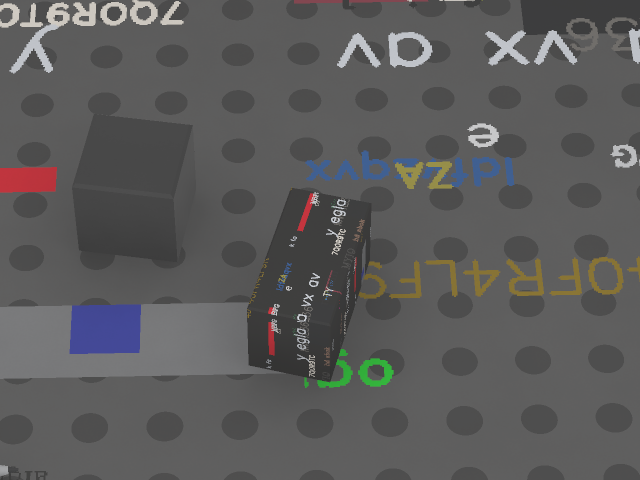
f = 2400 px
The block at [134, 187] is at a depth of 39.7 in.
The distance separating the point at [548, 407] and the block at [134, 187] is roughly 7.7 in.
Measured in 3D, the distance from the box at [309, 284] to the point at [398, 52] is 7.2 in.
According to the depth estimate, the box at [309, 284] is 38.6 in from the camera.
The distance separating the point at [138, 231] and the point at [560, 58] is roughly 9.0 in.
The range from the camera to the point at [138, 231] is 40.4 in.
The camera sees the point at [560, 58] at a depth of 44.2 in.
